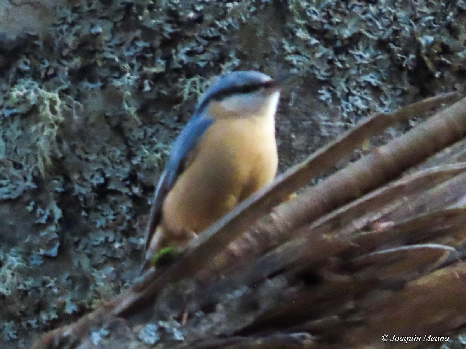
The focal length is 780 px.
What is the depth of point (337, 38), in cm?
46.9
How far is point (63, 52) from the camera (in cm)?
46.8
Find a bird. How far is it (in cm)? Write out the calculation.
Location: (216, 159)
Endpoints: (141, 271), (267, 76)
Span in the image = √((267 − 141)² + (271 − 76)²) = 232 px
Physical span ≈ 11.2 cm
Distance = focal length × physical span / span in the image = 780 × 11.2 / 232 = 37.7 cm
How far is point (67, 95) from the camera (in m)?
0.463
